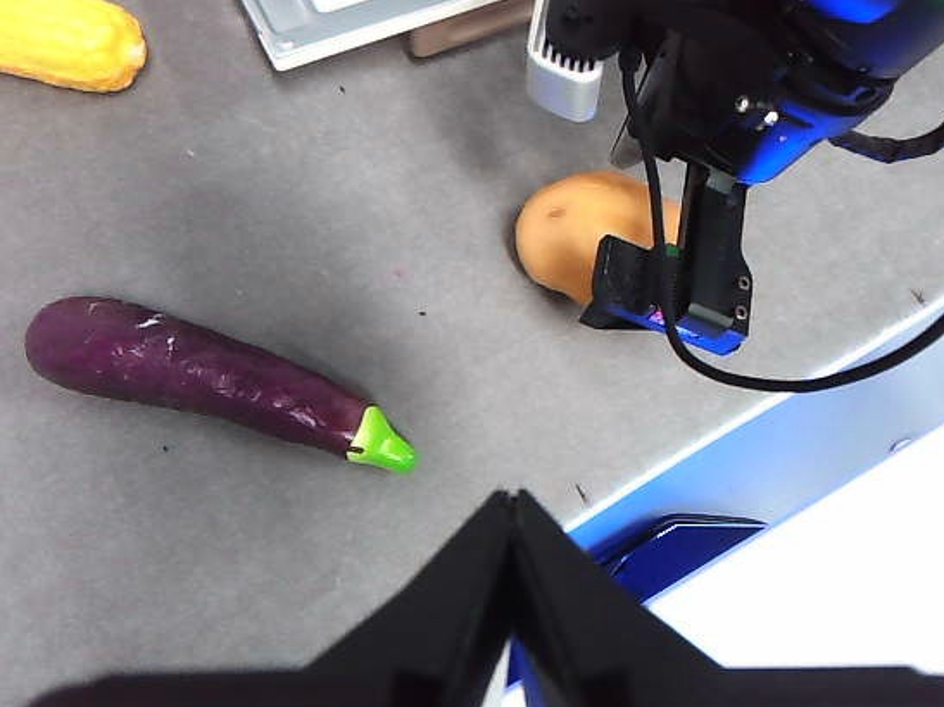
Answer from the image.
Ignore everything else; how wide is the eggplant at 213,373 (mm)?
33 mm
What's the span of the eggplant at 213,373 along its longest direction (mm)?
153 mm
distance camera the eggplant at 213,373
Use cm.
31.9 cm
